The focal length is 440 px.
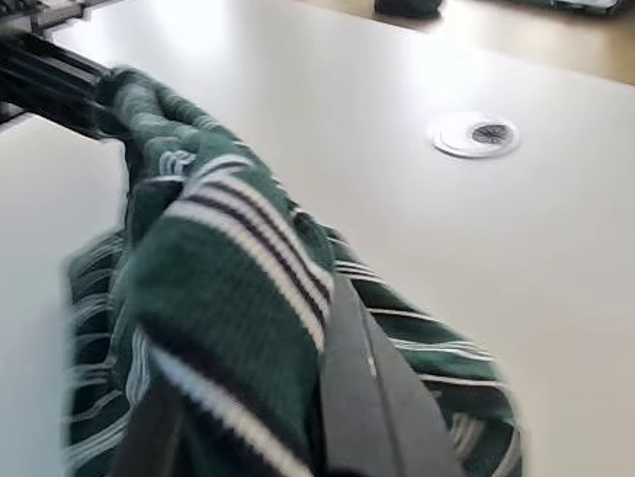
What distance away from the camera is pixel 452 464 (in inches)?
2.29

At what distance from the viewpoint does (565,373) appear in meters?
0.20

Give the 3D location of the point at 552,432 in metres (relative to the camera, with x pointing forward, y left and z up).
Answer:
(0.177, -0.090, -0.075)

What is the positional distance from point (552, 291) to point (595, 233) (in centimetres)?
5.2

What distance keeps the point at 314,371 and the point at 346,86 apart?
403 millimetres

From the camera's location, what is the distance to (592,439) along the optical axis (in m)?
0.17

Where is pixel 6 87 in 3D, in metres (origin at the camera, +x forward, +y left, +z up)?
(0.217, 0.160, 0.077)

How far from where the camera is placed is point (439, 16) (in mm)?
554

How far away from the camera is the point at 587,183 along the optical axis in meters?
0.29

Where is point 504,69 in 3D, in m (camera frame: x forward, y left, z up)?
(0.412, -0.161, 0.146)

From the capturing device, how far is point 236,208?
6.5 centimetres

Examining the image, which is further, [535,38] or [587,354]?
[535,38]

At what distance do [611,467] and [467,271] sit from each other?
10.5cm

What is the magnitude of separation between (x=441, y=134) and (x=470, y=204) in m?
0.08

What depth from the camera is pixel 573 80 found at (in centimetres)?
38.5

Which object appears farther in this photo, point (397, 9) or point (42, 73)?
point (397, 9)

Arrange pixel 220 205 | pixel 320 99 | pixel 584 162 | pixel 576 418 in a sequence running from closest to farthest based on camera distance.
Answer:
pixel 220 205
pixel 576 418
pixel 584 162
pixel 320 99

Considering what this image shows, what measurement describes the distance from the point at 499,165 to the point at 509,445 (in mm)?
203

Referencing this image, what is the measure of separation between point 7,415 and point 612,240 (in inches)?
12.69

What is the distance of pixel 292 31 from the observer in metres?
0.57

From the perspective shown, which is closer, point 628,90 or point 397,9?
point 628,90

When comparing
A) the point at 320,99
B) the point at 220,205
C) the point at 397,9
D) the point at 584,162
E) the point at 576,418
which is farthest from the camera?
the point at 397,9

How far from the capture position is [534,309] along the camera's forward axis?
8.77 inches
